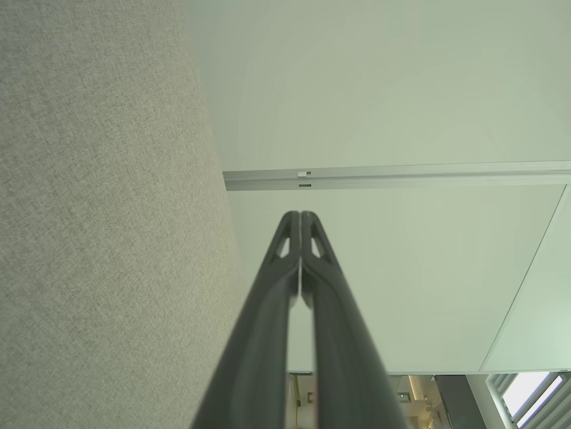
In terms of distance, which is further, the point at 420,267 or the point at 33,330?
the point at 420,267

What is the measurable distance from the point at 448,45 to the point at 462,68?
0.198ft

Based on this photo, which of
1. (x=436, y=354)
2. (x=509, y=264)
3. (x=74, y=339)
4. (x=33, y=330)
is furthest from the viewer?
(x=436, y=354)

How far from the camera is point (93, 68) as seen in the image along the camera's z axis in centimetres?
19.0

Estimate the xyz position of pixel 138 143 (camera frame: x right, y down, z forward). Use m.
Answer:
(-0.121, -0.059, 0.237)

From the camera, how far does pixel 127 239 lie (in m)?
0.23

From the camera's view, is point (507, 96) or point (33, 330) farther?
point (507, 96)

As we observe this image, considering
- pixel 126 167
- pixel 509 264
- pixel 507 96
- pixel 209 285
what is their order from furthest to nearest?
pixel 509 264 > pixel 507 96 > pixel 209 285 > pixel 126 167

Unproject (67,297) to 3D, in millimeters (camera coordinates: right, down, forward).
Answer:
(-132, 50, 175)

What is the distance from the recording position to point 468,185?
0.76m

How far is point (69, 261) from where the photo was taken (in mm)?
176

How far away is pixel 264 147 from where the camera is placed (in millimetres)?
767

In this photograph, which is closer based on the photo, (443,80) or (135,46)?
(135,46)

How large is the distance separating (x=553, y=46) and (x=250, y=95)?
0.67 metres

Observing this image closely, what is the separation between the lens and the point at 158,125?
0.878ft

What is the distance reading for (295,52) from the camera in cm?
63.2

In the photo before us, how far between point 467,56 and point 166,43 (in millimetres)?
626

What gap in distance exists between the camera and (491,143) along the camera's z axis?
2.286 ft

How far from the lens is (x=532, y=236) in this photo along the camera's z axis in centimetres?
83.2

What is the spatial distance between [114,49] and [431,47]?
635 millimetres

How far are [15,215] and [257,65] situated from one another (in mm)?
620

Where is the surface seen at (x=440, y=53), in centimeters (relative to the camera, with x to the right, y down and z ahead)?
(33.6, -34.8, 60.3)

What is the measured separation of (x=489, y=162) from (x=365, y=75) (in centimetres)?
39.5
